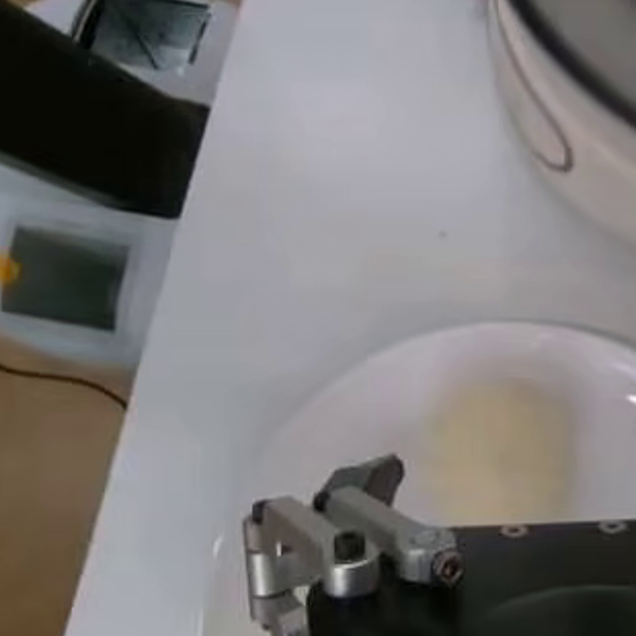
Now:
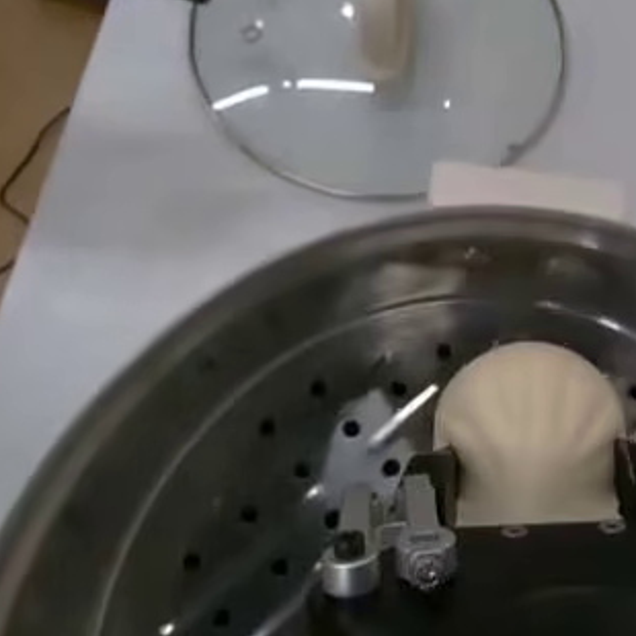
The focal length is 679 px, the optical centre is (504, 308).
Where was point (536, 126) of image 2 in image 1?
out of view
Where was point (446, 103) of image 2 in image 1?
out of view
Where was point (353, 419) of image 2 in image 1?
out of view
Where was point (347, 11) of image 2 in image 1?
out of view
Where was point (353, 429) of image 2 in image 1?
out of view
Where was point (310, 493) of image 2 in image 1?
out of view
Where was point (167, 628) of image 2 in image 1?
out of view
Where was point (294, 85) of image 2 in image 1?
out of view
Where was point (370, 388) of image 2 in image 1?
out of view
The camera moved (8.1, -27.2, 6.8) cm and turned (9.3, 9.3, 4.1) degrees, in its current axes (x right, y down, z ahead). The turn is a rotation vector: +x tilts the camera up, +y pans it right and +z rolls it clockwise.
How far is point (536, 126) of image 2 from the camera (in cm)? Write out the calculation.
In image 1: out of view, so can't triangulate
Depth by eye ≈ 50.2 cm
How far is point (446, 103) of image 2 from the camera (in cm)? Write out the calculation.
In image 1: out of view, so can't triangulate
Depth by eye ≈ 49.6 cm
